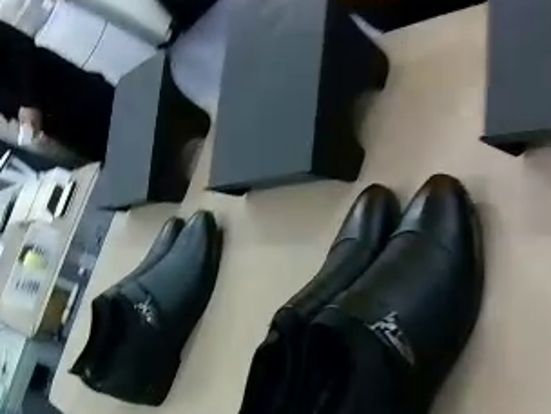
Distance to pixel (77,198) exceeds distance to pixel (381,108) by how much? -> ~1428 millimeters
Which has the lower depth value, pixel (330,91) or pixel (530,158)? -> pixel (530,158)
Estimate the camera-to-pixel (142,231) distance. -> ~1103 millimeters
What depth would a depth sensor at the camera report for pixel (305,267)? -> ~699 millimeters
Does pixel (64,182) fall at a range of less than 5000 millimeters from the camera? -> yes
